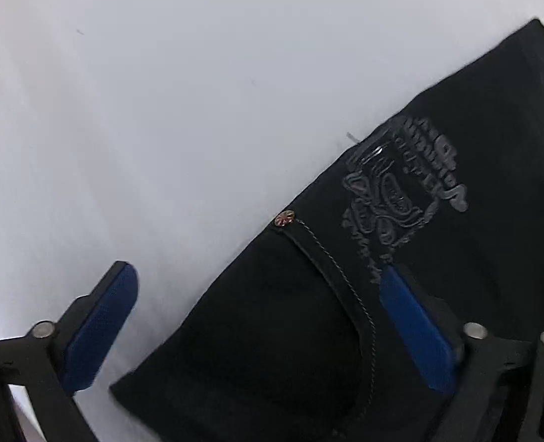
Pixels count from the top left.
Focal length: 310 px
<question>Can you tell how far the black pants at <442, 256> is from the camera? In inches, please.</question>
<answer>About 7.1 in</answer>
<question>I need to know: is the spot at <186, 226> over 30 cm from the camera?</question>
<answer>No</answer>
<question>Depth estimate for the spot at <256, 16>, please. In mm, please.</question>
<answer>About 211 mm</answer>
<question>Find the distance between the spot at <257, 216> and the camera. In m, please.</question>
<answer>About 0.177 m</answer>
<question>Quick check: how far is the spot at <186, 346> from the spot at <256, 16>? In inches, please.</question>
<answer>About 9.5 in</answer>
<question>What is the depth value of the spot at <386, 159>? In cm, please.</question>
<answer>About 18.7 cm</answer>
